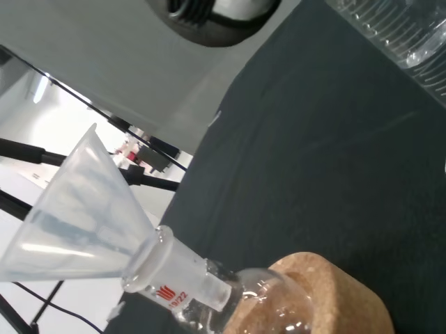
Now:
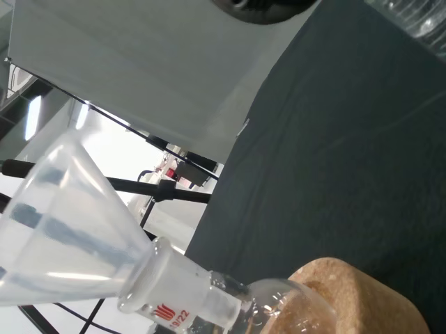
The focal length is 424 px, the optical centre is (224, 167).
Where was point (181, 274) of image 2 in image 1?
[182, 260]
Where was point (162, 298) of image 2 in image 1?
[165, 281]
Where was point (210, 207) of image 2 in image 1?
[179, 195]
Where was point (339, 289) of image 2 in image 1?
[317, 280]
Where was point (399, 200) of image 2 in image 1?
[369, 204]
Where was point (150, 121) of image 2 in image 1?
[116, 102]
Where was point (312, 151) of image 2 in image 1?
[287, 151]
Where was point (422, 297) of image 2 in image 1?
[386, 291]
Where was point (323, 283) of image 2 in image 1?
[302, 274]
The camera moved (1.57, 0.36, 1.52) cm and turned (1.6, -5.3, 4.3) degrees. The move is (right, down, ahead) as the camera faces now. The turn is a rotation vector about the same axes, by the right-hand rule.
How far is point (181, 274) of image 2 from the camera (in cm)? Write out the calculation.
Match in image 1: (182, 260)
Lens distortion: small
Corrected for the turn = (182, 260) rotated by (-1.6, 5.3, -4.3) degrees = (229, 274)
Shift in x = 229 - 181 = 48 px
Pixels from centre = 229 - 224 = 5 px
Depth = (focal length × move right - pixels from centre × move ahead) / shift = (424 × 1.57 - 5 × 1.52) / 48 = (665.68 - 7.6) / 48 = 658.08 / 48 = 13.7 cm
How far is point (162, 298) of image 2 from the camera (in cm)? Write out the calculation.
Match in image 1: (165, 281)
Lens distortion: small
Corrected for the turn = (165, 281) rotated by (-1.6, 5.3, -4.3) degrees = (213, 296)
Shift in x = 213 - 162 = 51 px
Pixels from centre = 213 - 224 = -11 px
Depth = (focal length × move right - pixels from centre × move ahead) / shift = (424 × 1.57 - (-11) × 1.52) / 51 = (665.68 - (-16.72)) / 51 = 682.4 / 51 = 13.4 cm
